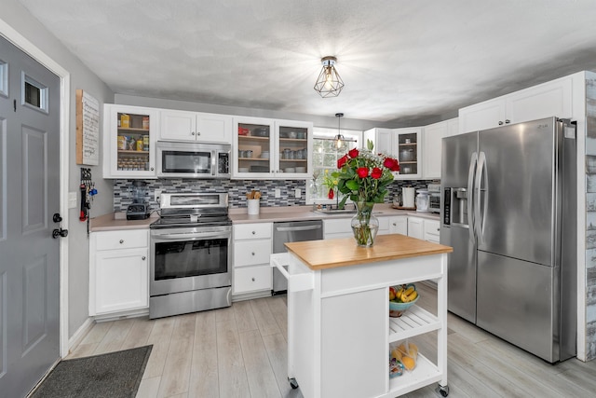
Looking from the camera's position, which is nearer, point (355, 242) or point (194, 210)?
point (355, 242)

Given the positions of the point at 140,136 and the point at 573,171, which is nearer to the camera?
the point at 573,171

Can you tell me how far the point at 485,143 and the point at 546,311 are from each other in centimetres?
139

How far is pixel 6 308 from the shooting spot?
150cm

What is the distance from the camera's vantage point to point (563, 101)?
207 cm

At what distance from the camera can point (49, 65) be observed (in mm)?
1872

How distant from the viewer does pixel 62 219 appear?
6.65 feet

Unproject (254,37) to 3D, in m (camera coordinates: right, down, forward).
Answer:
(-0.32, -1.20, 1.99)

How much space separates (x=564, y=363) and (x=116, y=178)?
4.29 metres

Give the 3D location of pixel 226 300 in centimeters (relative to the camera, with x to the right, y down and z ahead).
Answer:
(-77, 110, 289)

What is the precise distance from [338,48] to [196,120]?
180cm

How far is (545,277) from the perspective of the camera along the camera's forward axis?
1.96m

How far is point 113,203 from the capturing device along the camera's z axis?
3.11m

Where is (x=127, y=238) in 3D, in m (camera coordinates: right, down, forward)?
(-1.66, 0.38, 2.59)

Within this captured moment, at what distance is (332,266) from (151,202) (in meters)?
2.75

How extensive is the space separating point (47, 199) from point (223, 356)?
5.63 ft

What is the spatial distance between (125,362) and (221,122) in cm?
248

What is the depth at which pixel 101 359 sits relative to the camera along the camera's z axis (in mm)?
2027

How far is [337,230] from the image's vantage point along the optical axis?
3.42 m

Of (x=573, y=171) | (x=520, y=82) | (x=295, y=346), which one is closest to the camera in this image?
(x=295, y=346)

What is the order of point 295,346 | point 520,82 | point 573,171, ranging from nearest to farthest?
1. point 295,346
2. point 573,171
3. point 520,82

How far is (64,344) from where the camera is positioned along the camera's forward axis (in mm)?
2057
